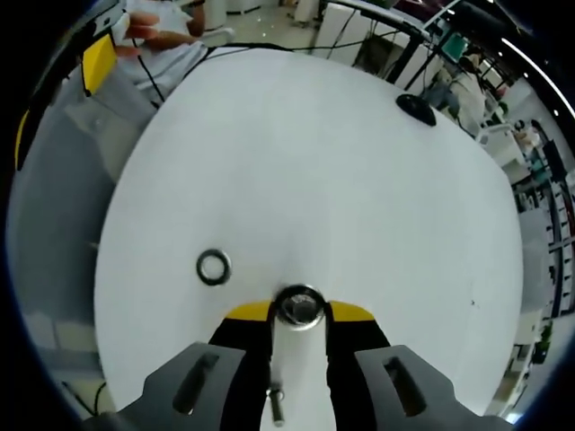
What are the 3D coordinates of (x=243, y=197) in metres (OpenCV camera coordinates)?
(-0.053, -0.022, 0.193)

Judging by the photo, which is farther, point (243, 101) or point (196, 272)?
point (243, 101)

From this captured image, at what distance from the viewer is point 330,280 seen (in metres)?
0.183

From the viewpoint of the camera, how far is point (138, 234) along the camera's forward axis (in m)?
0.162

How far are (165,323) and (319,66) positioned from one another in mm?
484

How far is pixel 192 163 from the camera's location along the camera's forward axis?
195 mm

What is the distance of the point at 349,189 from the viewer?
0.216 m

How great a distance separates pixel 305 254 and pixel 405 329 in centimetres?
16.3

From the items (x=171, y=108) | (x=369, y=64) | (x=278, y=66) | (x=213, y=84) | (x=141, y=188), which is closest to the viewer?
(x=141, y=188)

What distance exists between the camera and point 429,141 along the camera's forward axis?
28.4 cm

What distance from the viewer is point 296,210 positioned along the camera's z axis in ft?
0.651

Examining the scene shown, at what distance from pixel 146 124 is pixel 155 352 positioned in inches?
12.58

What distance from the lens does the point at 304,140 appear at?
0.227 meters

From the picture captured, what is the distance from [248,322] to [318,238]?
0.409 ft

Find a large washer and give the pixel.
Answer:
[299,307]

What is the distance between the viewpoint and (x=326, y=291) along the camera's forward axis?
18.0 cm

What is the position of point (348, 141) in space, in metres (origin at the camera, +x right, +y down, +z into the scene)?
(0.074, -0.107, 0.239)

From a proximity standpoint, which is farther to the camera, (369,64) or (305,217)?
(369,64)
